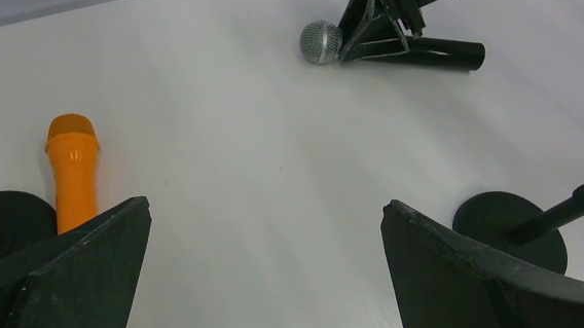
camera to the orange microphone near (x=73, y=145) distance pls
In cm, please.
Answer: 37.9 centimeters
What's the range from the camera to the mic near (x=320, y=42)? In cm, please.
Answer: 48.8 centimeters
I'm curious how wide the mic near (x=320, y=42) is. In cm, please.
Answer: 5.2 centimeters
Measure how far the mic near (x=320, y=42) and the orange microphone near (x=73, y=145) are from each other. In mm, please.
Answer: 301 millimeters
